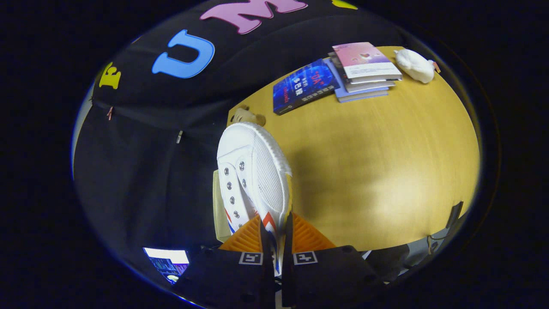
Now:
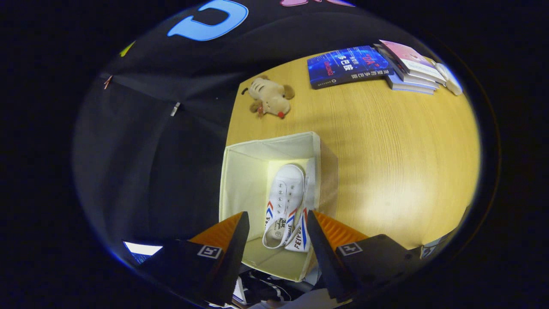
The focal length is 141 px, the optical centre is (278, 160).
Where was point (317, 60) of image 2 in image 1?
[279, 86]
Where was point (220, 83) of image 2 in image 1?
[212, 110]
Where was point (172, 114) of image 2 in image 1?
[177, 141]
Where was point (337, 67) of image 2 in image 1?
[291, 92]
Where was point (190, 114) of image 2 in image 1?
[194, 140]
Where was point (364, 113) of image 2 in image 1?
[314, 131]
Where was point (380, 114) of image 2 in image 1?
[328, 130]
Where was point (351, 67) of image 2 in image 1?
[301, 90]
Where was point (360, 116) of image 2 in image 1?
[311, 135]
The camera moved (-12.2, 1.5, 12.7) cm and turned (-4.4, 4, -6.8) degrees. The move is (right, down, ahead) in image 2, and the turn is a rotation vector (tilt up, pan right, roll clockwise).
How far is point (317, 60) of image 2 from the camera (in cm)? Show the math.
In image 1: (279, 86)
Lens distortion: too large to triangulate
Depth ≈ 35.8 cm
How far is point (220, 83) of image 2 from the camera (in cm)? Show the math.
In image 1: (212, 110)
Lens distortion: too large to triangulate
Depth ≈ 67.7 cm
